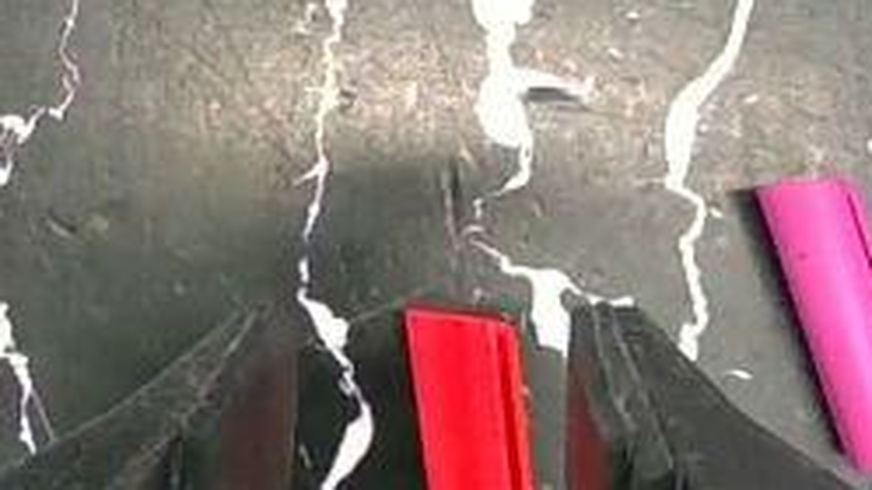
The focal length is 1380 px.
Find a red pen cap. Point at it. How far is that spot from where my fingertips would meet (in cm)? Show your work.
Where the fingertips would meet: pixel (428, 329), depth ≈ 14.9 cm
Red pen cap: pixel (474, 414), depth ≈ 18.1 cm
Forward = object depth - fingertip depth = 18.1 - 14.9 = 3.2 cm
Right of the fingertips ≈ 0.4 cm
Down from the fingertips ≈ 1.5 cm
Distance = √(forward² + right² + down²) = √(3.2² + 0.4² + 1.5²) = 3.6 cm
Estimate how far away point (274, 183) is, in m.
0.19
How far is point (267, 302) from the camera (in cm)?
18.7
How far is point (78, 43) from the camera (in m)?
0.18
